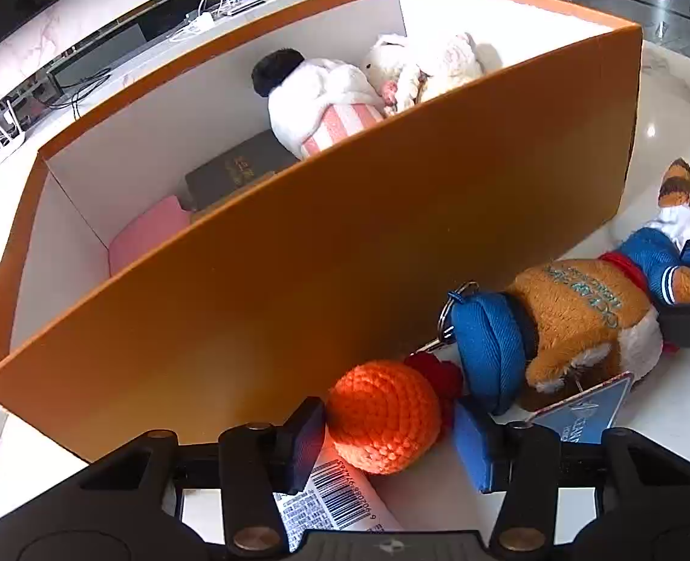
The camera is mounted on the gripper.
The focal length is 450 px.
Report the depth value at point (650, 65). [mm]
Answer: Roughly 344 millimetres
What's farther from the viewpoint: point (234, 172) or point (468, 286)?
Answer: Point (234, 172)
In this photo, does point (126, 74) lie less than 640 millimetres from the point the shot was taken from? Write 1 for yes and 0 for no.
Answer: 0
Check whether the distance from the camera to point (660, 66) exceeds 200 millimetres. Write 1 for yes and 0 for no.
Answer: 1
